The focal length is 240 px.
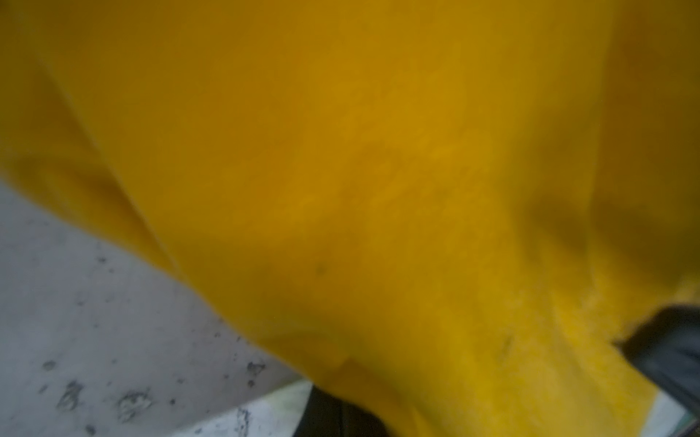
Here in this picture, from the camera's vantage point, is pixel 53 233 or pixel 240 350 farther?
pixel 240 350

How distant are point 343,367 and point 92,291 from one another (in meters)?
0.075

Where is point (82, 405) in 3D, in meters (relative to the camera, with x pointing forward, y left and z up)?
(0.074, 0.078, -0.055)

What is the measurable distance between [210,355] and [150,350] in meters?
0.018

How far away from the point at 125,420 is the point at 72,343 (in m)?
0.030

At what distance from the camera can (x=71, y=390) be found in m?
0.072

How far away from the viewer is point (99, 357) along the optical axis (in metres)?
0.073

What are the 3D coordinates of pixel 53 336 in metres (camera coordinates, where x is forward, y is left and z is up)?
(0.069, 0.080, -0.033)

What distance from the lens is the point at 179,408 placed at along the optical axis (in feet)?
0.273

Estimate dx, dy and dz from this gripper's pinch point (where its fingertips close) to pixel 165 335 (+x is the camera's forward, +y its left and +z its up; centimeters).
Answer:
(-1.7, 5.4, 1.4)

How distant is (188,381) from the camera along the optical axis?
8.2cm

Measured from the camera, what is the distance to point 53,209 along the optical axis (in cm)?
6.3

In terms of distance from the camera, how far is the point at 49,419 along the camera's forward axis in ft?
0.237

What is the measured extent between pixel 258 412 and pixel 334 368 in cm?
4.3

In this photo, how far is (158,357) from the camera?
0.256ft

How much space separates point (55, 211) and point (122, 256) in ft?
0.059

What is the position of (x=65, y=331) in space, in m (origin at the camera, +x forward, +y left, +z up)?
(0.069, 0.078, -0.032)

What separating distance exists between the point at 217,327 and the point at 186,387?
0.073ft

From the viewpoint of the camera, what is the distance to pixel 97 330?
7.1 centimetres

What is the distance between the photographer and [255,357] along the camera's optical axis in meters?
0.088

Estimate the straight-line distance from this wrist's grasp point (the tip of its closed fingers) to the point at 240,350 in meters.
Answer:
0.036
